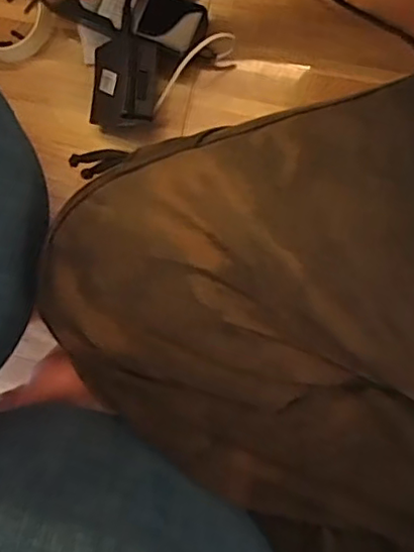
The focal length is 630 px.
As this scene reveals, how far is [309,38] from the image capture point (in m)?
0.61

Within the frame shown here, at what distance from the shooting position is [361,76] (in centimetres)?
60.1

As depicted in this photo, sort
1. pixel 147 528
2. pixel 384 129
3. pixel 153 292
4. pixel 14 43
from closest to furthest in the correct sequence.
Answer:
pixel 147 528 < pixel 153 292 < pixel 384 129 < pixel 14 43

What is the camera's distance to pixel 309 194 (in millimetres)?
402

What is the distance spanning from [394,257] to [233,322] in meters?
0.11

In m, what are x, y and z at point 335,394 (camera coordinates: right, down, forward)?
(0.081, 0.071, 0.429)

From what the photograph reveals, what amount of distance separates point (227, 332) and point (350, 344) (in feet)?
0.26

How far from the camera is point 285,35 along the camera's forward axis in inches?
23.93

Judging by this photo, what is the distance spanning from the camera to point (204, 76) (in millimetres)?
606

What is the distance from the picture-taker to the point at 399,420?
1.492 feet

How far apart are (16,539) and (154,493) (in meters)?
0.12

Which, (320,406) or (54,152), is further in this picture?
(54,152)

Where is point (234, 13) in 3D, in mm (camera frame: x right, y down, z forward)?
(29, -263, 603)

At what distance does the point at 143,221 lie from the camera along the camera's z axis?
38.4 centimetres

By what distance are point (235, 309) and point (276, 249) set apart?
44 mm

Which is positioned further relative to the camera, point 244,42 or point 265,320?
point 244,42

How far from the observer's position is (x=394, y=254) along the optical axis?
1.345 ft

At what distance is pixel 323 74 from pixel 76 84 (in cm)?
24.8

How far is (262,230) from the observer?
395 mm

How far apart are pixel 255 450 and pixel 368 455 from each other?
2.91 inches

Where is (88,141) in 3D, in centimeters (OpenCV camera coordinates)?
(-11.9, -13.5, 61.6)

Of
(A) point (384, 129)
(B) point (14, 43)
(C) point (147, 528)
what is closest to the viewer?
(C) point (147, 528)

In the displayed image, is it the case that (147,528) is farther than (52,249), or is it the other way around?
(52,249)
